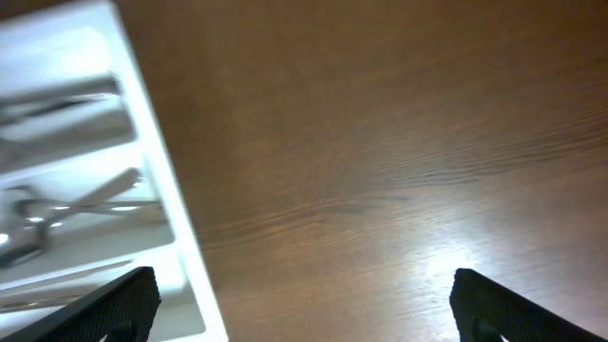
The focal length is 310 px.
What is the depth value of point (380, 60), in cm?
29.9 cm
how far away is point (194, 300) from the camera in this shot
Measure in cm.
35.2 cm
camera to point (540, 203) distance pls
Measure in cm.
33.6 cm
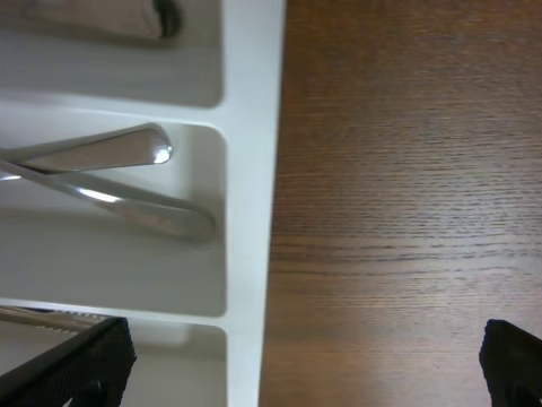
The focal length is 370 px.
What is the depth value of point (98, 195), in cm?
20.3 cm
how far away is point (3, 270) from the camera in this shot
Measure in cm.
20.0 cm
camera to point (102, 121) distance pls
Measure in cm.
18.5 cm
